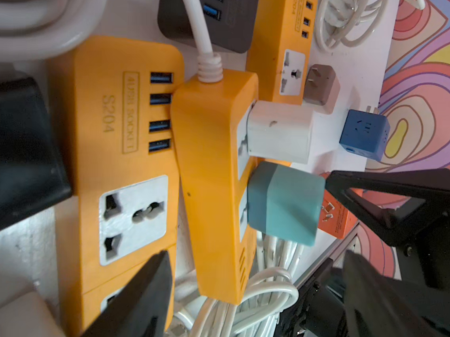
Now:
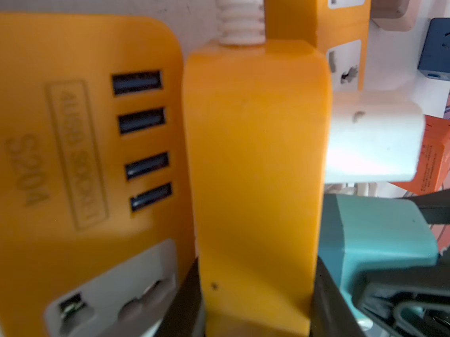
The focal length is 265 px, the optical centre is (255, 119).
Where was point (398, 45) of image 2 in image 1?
[324, 123]
